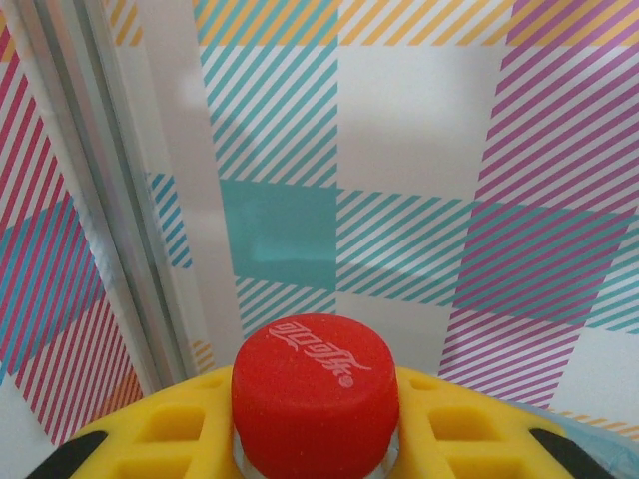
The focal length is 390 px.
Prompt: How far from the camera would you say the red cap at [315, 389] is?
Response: About 6.7 cm from the camera.

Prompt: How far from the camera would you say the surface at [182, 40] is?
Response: About 24.0 cm from the camera.

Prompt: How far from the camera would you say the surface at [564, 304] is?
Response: About 26.3 cm from the camera.

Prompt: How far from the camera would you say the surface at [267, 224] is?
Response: About 29.3 cm from the camera.

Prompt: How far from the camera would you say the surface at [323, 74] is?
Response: About 22.9 cm from the camera.

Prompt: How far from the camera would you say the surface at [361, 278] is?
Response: About 29.6 cm from the camera.

